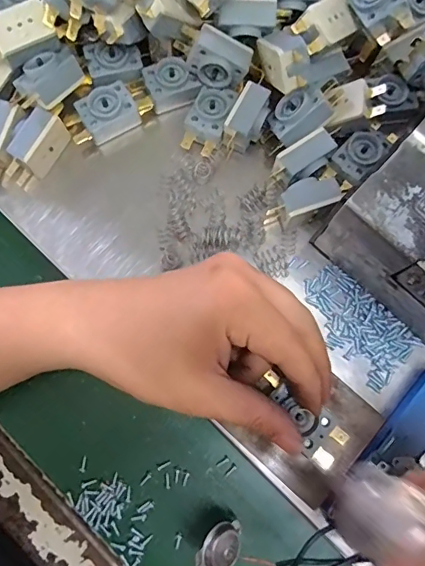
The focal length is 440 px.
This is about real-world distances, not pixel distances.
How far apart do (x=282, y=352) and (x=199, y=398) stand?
0.05 meters

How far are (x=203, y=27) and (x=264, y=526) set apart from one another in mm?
316

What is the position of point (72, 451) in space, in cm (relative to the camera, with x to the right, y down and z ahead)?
(-9.2, 11.1, 29.0)

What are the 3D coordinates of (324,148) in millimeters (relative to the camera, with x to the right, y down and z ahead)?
(72, -87, 283)

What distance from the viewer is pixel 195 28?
0.28 metres

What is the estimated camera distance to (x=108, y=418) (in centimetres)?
29.3

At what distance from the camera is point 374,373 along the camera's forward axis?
0.28m

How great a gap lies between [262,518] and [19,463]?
16.1 cm

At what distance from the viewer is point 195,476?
0.29 meters

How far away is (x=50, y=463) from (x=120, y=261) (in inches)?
5.54

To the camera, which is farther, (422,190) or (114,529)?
(114,529)

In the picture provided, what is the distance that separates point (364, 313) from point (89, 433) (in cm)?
19.6

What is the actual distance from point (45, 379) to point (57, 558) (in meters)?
0.11

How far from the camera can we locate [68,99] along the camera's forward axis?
0.955 ft

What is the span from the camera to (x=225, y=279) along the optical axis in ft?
0.66

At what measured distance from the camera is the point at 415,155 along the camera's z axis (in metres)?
0.22

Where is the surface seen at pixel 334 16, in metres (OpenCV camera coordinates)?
(0.077, -0.168, 0.278)

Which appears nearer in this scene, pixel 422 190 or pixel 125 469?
pixel 422 190

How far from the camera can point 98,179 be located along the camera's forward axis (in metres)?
0.30

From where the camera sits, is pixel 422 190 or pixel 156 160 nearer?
pixel 422 190

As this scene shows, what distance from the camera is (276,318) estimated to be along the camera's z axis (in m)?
0.20
